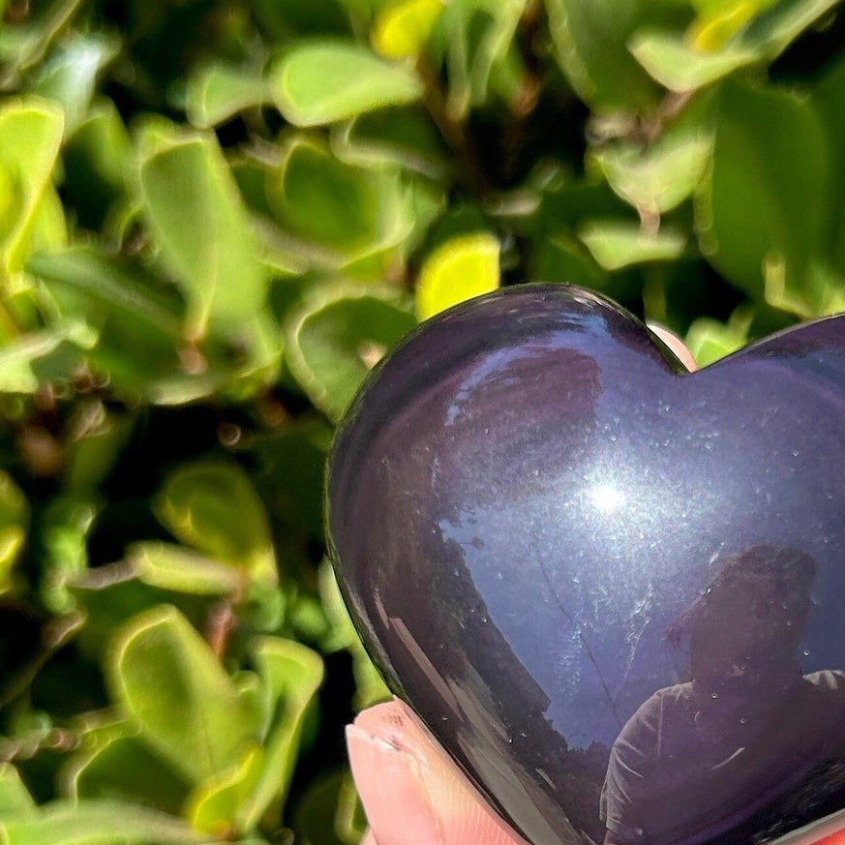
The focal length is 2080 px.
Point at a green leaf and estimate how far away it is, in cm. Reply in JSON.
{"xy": [766, 189], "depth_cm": 25.0}
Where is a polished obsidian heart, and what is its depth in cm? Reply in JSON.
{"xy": [698, 571], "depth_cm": 20.2}
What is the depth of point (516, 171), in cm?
28.5
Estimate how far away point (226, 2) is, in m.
0.296
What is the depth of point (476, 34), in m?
0.263
